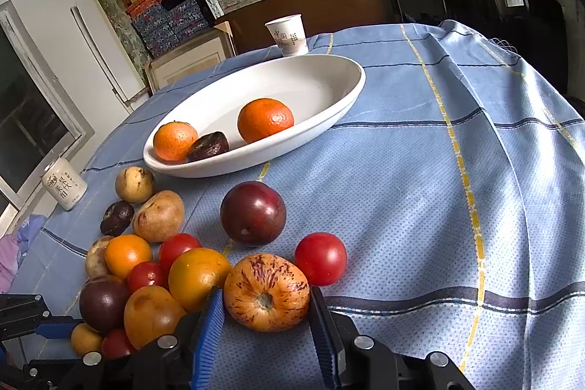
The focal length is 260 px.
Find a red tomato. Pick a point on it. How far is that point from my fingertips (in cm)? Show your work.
Where the fingertips would meet: pixel (269, 299), depth ≈ 12.9 cm
Red tomato: pixel (320, 253), depth ≈ 12.4 cm
Ahead = object depth - fingertip depth = 12.4 - 12.9 = -0.5 cm
Right of the fingertips ≈ 2.5 cm
Down from the fingertips ≈ -2.4 cm
Total distance = √(ahead² + right² + down²) = √((-0.5)² + 2.5² + (-2.4)²) = 3.5 cm
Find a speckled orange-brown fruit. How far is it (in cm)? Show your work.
Pixel: (266, 293)
Edge pixels: (223, 292), (309, 292)
Span in the image = 309 - 223 = 86 px
True span ≈ 4.0 cm
Distance = focal length × true span / span in the image = 260 × 4.0 / 86 = 12.1 cm
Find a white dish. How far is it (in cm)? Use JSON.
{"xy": [320, 88], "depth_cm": 27.2}
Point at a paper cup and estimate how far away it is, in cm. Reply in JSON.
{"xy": [287, 31], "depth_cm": 38.1}
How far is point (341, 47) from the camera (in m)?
0.391
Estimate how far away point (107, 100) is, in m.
1.205
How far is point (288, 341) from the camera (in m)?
0.120
